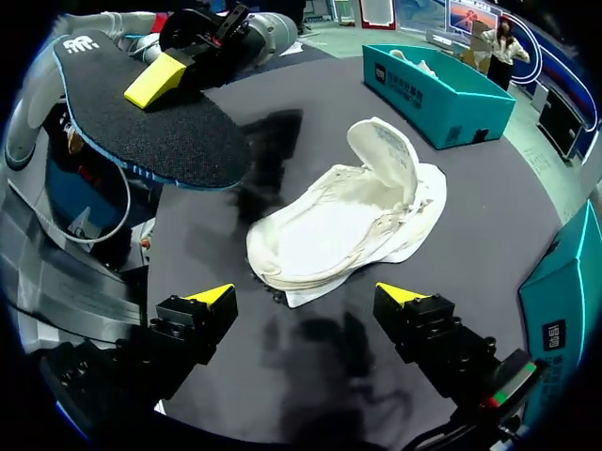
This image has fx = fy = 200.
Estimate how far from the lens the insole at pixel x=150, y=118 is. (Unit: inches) The camera is 3.1 inches from the insole at pixel x=150, y=118.
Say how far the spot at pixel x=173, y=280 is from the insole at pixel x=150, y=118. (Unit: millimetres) Around 291 millimetres.
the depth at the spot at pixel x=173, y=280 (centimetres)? That's 27.6 centimetres.
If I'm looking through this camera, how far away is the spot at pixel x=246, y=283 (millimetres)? Close to 260 millimetres.
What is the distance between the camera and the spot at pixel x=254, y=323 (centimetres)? Roughly 22.8 centimetres from the viewpoint.
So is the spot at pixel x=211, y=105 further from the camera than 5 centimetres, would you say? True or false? True.
